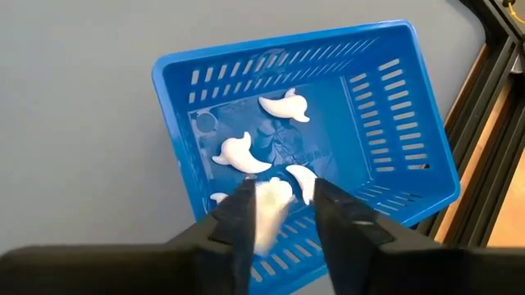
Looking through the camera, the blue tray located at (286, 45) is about 5.1 inches away.
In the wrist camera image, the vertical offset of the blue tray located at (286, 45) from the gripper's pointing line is 2.2 inches up.
